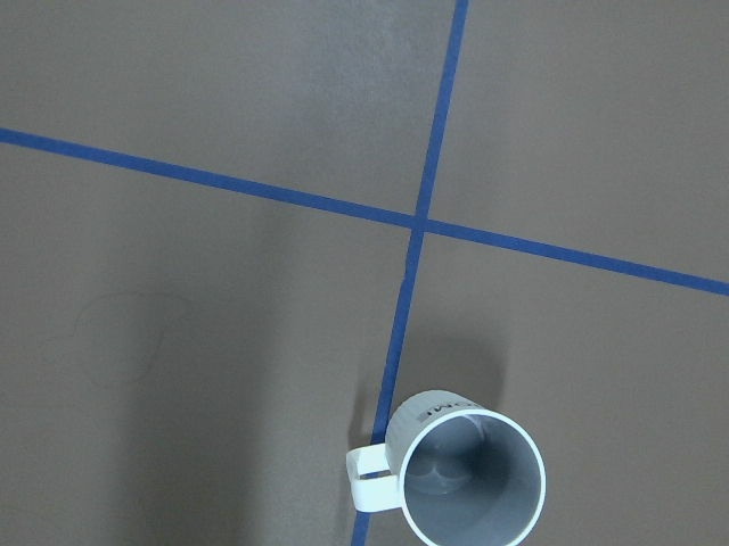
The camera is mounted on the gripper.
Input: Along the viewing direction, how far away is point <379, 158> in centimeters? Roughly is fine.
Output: Looks like 40 cm.
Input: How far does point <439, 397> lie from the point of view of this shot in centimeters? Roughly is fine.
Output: The camera is 36 cm from point <439, 397>.
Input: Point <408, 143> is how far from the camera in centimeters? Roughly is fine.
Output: Approximately 40 cm.
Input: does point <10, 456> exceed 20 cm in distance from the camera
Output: Yes
